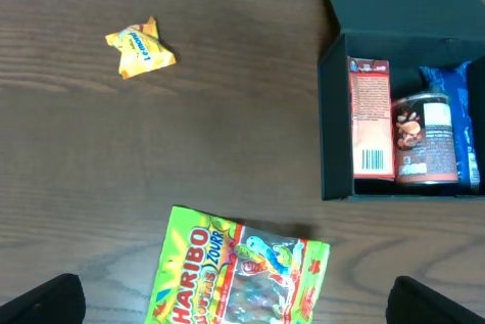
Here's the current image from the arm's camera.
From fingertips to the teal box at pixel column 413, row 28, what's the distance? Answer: The gap is 39.8 cm.
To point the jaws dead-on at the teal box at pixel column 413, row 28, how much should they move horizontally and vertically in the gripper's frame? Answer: Shift 20.3 cm right and 5.8 cm up.
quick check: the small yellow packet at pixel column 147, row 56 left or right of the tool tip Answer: Left, judging by the image.
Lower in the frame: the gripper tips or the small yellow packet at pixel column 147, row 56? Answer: The gripper tips are lower in the frame.
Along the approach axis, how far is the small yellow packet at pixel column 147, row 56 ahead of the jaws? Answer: Around 33.0 cm to go.
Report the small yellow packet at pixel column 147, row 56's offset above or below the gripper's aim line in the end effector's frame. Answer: 2.7 cm up relative to the gripper axis.
